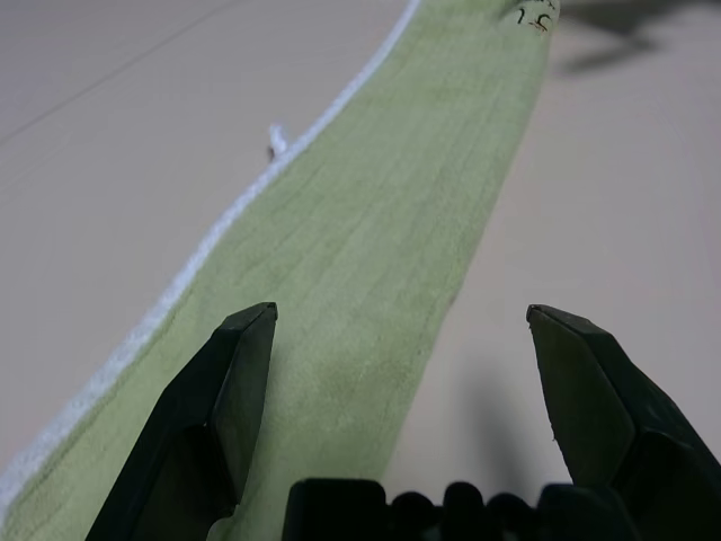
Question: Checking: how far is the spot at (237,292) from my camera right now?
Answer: Roughly 0.204 metres.

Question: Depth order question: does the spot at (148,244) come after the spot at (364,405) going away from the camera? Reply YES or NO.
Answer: YES.

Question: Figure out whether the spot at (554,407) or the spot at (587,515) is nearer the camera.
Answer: The spot at (587,515).

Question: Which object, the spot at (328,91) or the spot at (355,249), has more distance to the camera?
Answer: The spot at (328,91).

